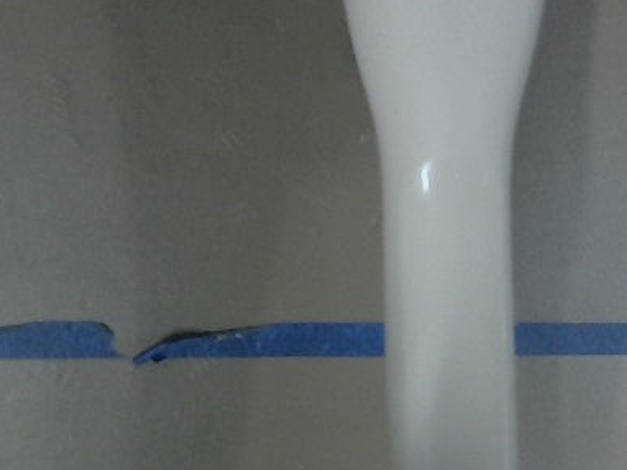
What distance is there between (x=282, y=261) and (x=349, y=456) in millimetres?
61

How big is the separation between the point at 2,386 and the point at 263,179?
0.083 metres

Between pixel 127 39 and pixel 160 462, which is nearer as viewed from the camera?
pixel 127 39

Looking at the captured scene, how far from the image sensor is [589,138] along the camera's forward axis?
0.188m

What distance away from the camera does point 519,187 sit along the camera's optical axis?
190 mm

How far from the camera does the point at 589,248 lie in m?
0.196

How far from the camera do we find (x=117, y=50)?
6.91 inches

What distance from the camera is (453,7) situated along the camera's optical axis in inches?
5.05

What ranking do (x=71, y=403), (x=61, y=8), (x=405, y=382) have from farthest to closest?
(x=71, y=403) > (x=61, y=8) > (x=405, y=382)

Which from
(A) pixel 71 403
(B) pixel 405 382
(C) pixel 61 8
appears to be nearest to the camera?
(B) pixel 405 382

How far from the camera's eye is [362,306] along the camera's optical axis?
196mm

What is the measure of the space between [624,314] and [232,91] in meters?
0.123

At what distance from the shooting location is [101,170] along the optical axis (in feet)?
0.596

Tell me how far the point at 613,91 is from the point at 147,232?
0.123 metres

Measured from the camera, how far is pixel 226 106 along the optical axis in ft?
0.592

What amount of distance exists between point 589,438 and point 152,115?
0.152 meters

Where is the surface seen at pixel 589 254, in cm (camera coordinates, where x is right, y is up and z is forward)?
(7.6, -0.5, 19.6)

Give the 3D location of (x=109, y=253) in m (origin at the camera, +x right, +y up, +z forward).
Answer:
(-0.049, -0.005, 0.187)

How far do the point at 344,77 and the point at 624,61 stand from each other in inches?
2.85

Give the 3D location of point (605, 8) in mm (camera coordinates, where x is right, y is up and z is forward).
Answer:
(73, 57, 180)

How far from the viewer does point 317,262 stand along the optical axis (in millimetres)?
191

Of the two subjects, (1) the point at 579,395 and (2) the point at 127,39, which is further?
(1) the point at 579,395

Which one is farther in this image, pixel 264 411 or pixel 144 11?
pixel 264 411
